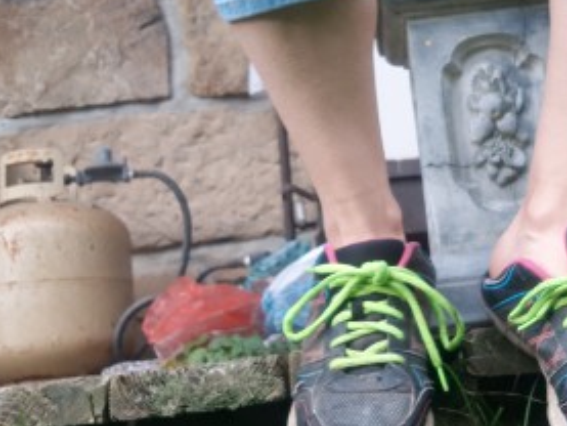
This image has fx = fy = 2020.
<question>The stone block at pixel column 179, row 150 or the carved concrete block at pixel column 469, row 91: which one is nearer the camera?</question>
<answer>the carved concrete block</answer>
<question>Say how far the carved concrete block at pixel column 469, row 91 is from the stone block at pixel column 179, row 150. Round it.</question>
<answer>approximately 93 centimetres</answer>
